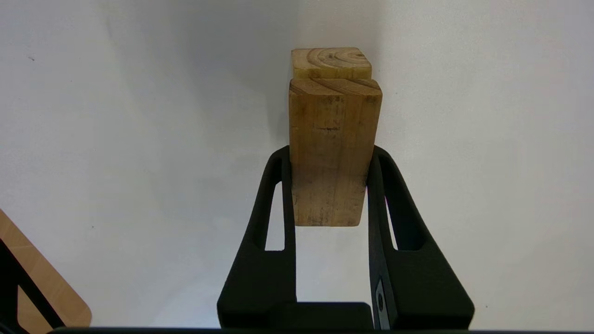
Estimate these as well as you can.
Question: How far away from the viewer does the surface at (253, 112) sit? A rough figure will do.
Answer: Around 8 inches.

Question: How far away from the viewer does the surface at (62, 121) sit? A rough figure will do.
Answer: Around 7 inches.

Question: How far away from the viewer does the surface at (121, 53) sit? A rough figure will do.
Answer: Around 6 inches.

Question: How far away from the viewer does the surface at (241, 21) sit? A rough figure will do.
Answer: Around 6 inches.

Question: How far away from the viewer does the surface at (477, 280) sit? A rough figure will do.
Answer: Around 11 inches.

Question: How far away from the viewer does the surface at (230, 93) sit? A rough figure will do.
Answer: Around 7 inches.

